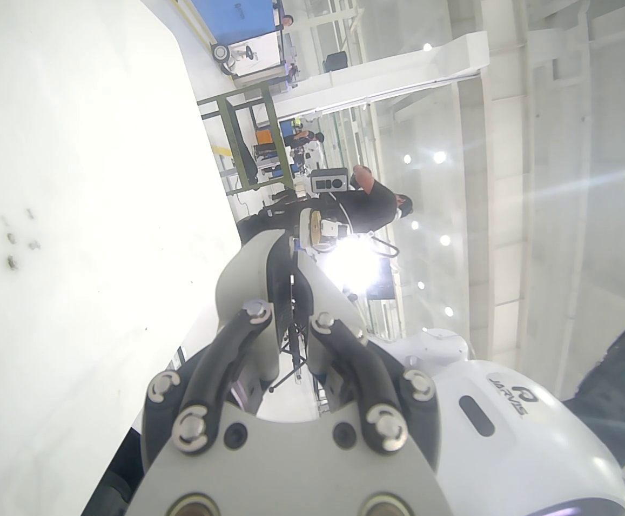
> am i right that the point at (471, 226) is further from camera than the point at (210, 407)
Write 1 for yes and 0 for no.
1
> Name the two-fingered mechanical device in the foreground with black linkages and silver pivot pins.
a robot gripper
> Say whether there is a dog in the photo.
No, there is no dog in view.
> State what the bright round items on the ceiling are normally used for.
lighting the room
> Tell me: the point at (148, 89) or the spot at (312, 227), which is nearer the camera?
the spot at (312, 227)
